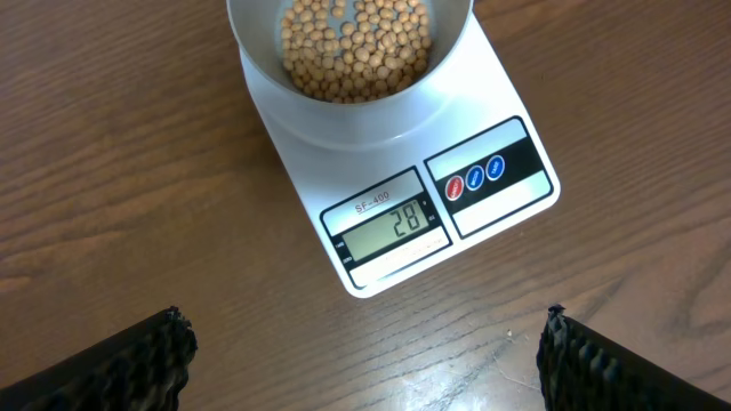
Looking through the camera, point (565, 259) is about 0.244 m away.
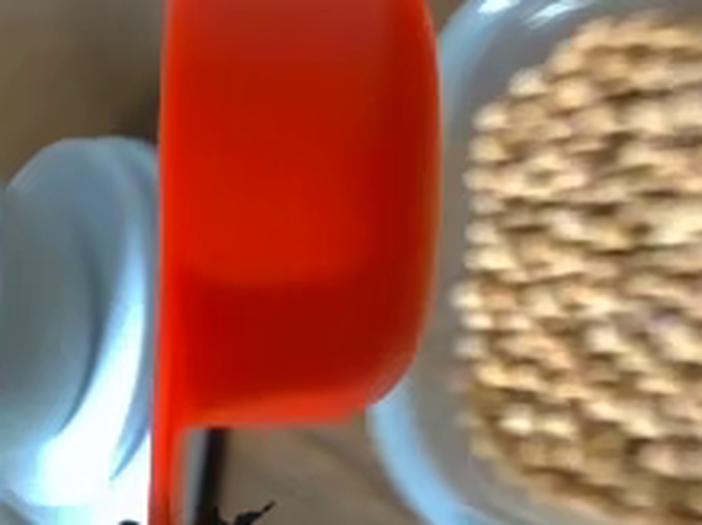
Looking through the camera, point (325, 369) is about 0.099 m away.
